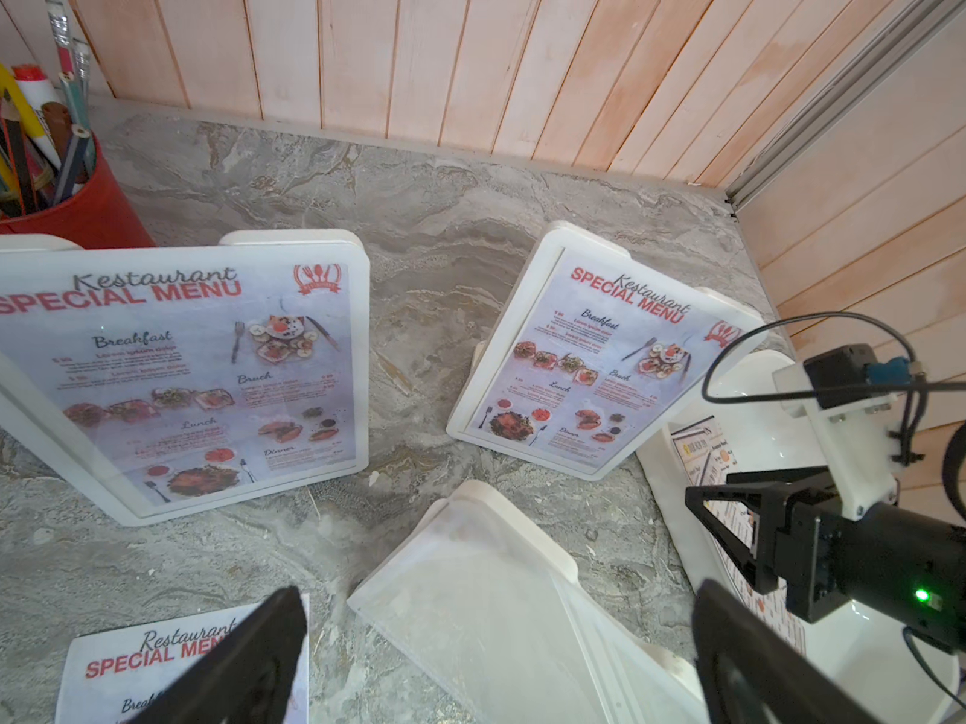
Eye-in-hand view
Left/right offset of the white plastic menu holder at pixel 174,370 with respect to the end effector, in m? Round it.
Left: 0.16 m.

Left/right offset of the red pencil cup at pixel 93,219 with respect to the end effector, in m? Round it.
Left: 0.26 m.

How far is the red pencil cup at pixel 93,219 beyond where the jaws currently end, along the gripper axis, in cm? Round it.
21 cm.

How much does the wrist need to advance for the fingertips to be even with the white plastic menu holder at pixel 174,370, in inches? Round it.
5 in.

